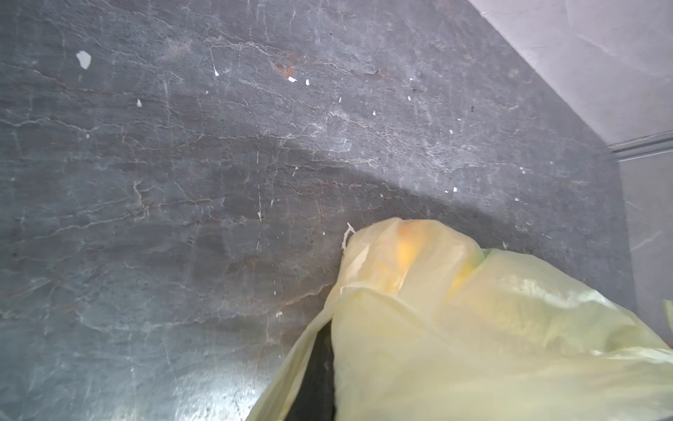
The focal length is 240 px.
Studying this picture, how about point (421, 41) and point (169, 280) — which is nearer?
point (169, 280)

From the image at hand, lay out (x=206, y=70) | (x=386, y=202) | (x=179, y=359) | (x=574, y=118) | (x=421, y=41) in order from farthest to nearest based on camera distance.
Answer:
1. (x=574, y=118)
2. (x=421, y=41)
3. (x=386, y=202)
4. (x=206, y=70)
5. (x=179, y=359)

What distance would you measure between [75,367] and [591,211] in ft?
2.44

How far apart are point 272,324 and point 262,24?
0.731ft

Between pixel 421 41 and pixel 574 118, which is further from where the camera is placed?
pixel 574 118

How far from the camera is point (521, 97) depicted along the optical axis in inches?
15.66

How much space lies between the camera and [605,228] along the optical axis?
0.50 metres

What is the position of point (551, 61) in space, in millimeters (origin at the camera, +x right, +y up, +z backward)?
(412, 247, -450)

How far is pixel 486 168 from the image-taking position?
0.32 meters

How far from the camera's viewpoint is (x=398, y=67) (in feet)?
0.87

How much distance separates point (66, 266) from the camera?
126 millimetres

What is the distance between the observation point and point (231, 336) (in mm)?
156

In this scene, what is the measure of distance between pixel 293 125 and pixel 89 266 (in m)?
0.15

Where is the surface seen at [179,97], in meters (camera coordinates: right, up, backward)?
(-0.107, 0.066, -0.162)

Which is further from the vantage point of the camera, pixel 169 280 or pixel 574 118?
pixel 574 118

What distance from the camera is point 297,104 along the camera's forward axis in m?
0.20

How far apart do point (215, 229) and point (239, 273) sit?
0.107 feet

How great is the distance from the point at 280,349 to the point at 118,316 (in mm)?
98

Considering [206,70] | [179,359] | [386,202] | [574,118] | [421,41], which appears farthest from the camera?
[574,118]

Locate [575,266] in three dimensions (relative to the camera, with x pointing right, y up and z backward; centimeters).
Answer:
(41.3, -10.7, -40.6)

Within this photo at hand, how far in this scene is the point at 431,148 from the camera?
27.3 cm

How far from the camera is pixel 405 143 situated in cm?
25.5

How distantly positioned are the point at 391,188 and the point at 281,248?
4.77 inches
